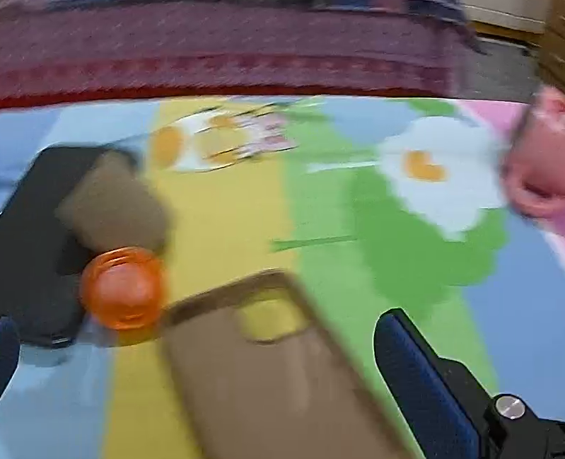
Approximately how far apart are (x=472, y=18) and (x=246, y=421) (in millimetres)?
2717

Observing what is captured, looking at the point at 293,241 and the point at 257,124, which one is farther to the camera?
the point at 257,124

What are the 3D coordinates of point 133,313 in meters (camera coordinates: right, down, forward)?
(-0.072, 0.042, 0.203)

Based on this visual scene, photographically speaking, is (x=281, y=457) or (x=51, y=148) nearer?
(x=281, y=457)

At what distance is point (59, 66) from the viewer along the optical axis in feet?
3.002

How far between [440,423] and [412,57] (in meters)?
1.042

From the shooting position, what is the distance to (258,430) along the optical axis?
0.575ft

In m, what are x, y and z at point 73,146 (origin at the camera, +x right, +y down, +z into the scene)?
(-0.149, -0.059, 0.285)

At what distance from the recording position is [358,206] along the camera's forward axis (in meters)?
0.286

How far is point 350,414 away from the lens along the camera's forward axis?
18.4 centimetres

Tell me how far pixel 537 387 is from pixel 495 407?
166 millimetres

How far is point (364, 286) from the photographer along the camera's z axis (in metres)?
0.242

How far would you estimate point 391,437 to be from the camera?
17.5cm

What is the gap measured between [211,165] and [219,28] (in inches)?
28.88

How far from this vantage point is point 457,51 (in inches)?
37.28

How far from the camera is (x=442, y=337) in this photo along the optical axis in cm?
21.9

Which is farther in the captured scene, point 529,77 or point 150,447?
point 529,77
